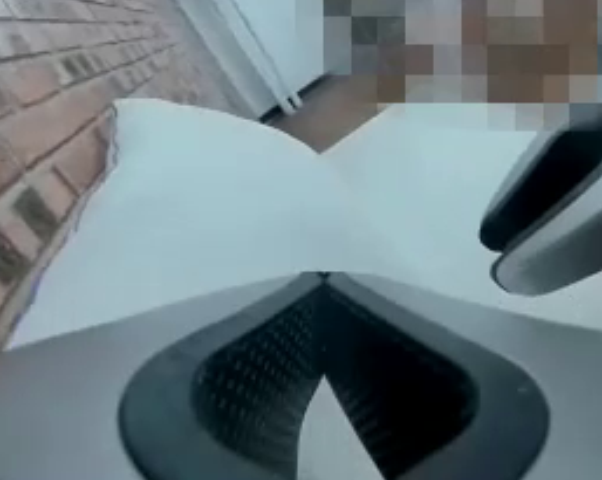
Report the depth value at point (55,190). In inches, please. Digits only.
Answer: 13
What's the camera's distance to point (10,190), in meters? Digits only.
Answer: 0.27
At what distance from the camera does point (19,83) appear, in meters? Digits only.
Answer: 0.33
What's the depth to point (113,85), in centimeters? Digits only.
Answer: 59
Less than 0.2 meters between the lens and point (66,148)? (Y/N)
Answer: N
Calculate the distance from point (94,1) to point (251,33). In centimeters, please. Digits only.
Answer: 270
